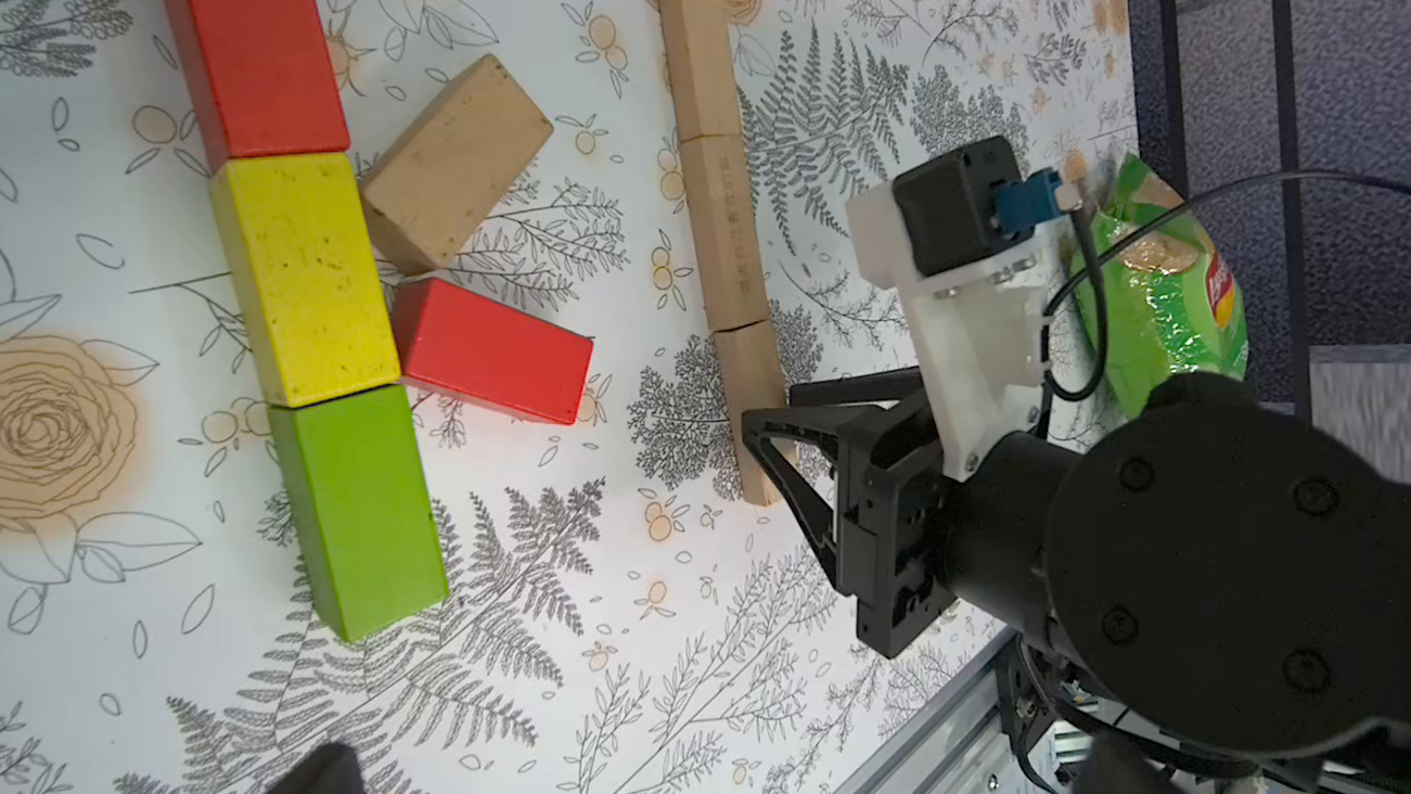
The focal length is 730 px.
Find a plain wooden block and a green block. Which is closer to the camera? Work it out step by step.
Plain wooden block: at (476, 136), depth ≈ 21.9 cm
Green block: at (346, 443), depth ≈ 19.4 cm
Comparison: 19.4 < 21.9
Answer: green block
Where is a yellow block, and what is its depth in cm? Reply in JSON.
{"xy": [289, 213], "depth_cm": 18.6}
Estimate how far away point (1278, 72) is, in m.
0.634
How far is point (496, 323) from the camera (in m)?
0.224
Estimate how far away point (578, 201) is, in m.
0.276
